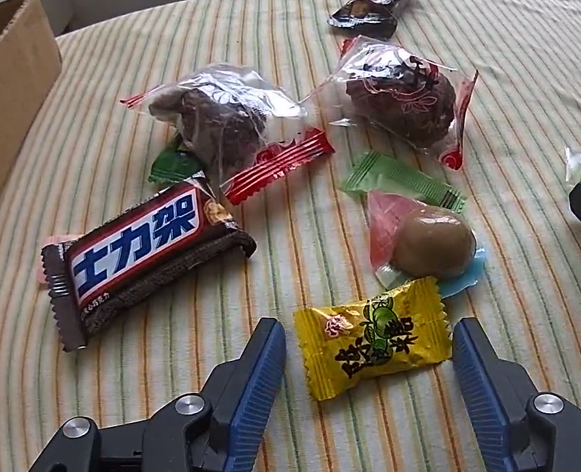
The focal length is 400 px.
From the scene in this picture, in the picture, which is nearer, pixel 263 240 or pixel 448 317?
pixel 448 317

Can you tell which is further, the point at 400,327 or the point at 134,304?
the point at 134,304

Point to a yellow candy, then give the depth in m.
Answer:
(372, 338), 0.115 m

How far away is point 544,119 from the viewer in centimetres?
17.4

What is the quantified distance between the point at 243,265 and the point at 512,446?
0.348 ft

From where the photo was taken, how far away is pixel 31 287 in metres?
0.147

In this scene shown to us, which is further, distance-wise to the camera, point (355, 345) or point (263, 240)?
point (263, 240)

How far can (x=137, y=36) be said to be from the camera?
0.788 feet

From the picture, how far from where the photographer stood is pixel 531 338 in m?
0.116

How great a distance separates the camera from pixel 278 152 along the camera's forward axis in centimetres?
15.7

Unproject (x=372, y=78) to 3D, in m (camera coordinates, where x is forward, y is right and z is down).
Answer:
(0.152, 0.032, -0.064)

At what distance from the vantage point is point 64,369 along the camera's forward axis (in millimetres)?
126

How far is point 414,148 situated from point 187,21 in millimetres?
185

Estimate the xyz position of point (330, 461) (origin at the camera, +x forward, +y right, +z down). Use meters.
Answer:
(0.105, 0.009, 0.067)

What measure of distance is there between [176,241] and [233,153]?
0.042 meters

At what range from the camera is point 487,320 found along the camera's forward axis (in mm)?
122

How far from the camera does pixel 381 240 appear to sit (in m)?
0.134

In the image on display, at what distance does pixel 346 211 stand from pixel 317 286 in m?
0.034
